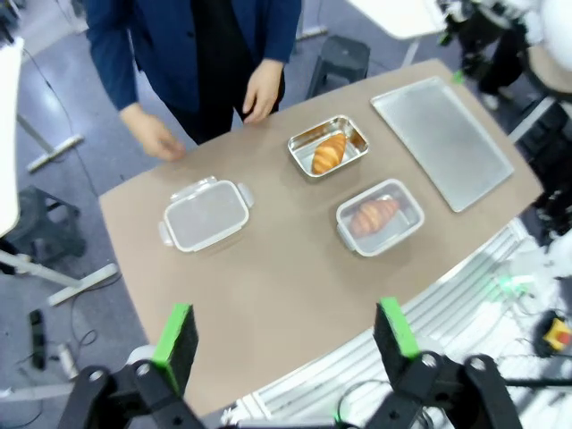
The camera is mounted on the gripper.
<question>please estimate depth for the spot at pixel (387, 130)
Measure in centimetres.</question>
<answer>around 86.0 centimetres</answer>
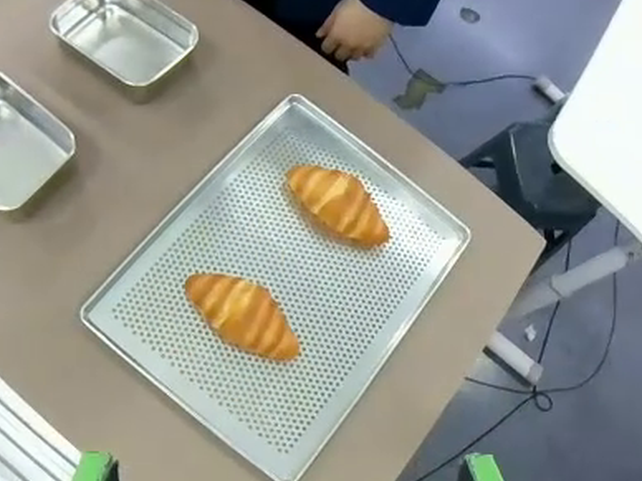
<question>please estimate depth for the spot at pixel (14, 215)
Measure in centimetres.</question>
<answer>around 65.5 centimetres</answer>
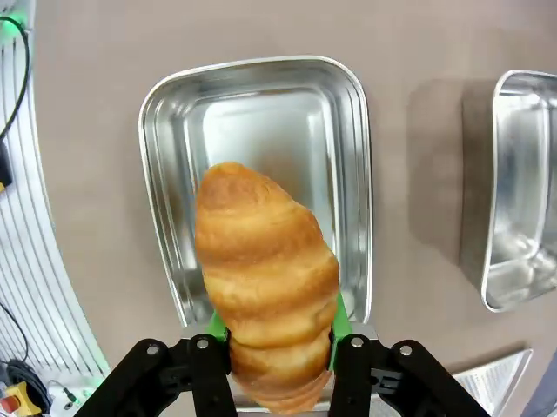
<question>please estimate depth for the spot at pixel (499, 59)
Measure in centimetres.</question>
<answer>around 19.7 centimetres</answer>
